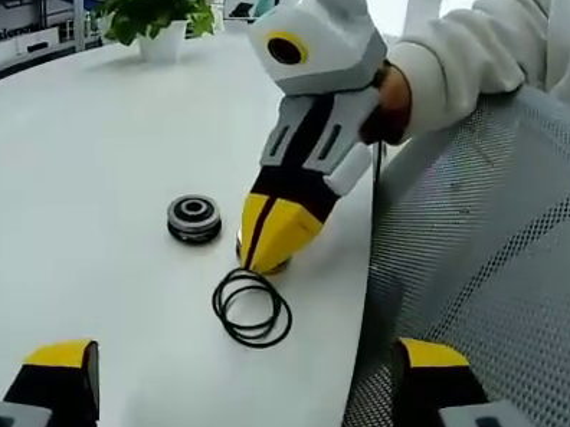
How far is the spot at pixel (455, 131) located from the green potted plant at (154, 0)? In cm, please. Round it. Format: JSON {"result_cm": 79}
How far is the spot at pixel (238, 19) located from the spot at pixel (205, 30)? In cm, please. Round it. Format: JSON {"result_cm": 146}
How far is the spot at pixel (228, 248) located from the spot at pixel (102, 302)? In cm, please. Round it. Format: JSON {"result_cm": 10}
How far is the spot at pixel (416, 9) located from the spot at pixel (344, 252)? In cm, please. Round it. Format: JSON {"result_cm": 574}
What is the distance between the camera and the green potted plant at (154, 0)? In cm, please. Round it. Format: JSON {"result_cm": 61}
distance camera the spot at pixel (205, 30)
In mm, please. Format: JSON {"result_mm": 714}
